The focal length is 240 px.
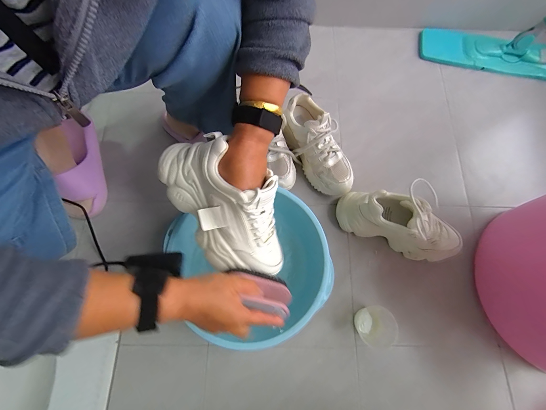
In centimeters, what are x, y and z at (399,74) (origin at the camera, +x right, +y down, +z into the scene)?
(37.0, -38.1, 71.5)

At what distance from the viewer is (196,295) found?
0.954 ft

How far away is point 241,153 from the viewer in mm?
316

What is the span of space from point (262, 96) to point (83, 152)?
470 mm

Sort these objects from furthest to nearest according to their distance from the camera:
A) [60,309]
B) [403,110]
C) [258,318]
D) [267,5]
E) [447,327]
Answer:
[403,110]
[447,327]
[258,318]
[267,5]
[60,309]

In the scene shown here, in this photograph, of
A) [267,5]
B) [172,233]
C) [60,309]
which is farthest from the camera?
[172,233]

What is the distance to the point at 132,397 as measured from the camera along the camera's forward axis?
0.467m

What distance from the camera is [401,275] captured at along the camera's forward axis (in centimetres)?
54.4

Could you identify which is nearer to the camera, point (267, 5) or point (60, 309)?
point (60, 309)

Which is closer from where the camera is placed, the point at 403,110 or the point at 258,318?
the point at 258,318

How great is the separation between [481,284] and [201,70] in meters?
0.742

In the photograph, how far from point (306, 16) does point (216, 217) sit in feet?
0.894

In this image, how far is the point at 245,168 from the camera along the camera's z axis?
0.320 meters

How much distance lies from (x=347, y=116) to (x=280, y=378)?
630 mm

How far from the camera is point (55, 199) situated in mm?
456

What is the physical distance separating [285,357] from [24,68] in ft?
1.824

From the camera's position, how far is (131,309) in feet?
0.839

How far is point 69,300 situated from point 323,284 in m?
0.362

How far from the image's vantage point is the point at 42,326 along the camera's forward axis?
0.208m

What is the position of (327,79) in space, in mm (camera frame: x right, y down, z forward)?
(148, -344, 671)

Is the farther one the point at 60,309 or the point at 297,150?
the point at 297,150

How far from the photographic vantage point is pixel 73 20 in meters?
0.152

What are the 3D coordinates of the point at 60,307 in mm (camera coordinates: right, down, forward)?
(-187, 90, 215)
